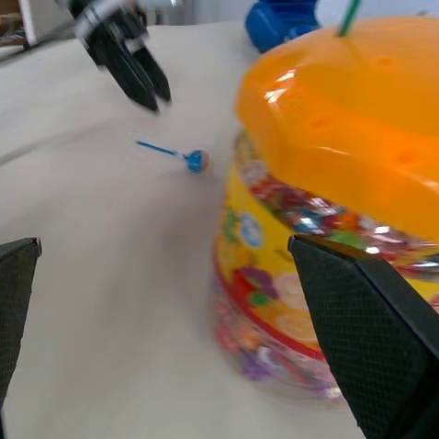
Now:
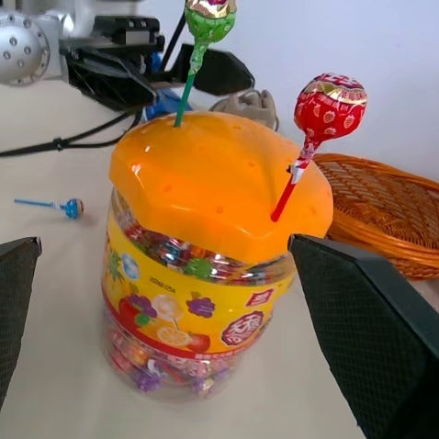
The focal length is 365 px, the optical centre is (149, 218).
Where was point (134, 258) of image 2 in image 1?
[258, 221]
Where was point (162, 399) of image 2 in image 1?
[272, 393]
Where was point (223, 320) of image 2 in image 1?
hidden
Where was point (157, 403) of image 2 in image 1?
[265, 397]
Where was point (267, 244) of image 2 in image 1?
out of view
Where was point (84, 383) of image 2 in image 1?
[184, 354]
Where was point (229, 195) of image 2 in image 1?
[426, 134]
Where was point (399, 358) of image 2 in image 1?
on the gripper
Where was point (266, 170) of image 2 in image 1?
out of view
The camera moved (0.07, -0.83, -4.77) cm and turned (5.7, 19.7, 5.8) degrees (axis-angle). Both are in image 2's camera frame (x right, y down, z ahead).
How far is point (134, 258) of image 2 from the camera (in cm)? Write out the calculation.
Match in image 1: (258, 221)
Lens distortion: small
Without the rotation = (258, 221) rotated by (-5.7, -19.7, -5.8) degrees = (131, 252)
Shift in y = 252 - 258 = -6 px, too small to triangulate
Estimated depth: about 22.3 cm
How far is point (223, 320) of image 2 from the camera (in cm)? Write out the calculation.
Match in image 1: hidden, so can't triangulate
Estimated depth: about 22.6 cm
